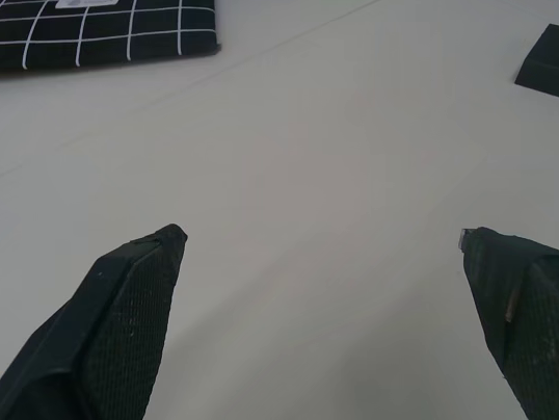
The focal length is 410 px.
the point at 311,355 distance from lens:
157 millimetres.
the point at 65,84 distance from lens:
314 millimetres.
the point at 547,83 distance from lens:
257 millimetres.
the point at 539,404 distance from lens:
69 millimetres.
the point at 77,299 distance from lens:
66 millimetres.
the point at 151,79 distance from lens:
310 millimetres.
